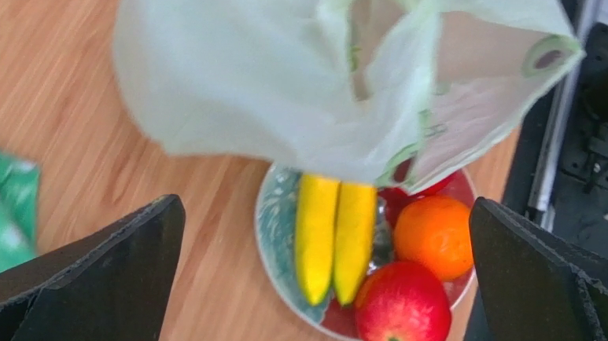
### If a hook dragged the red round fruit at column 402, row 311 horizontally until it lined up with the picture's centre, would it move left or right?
left

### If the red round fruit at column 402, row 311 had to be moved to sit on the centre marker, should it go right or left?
left

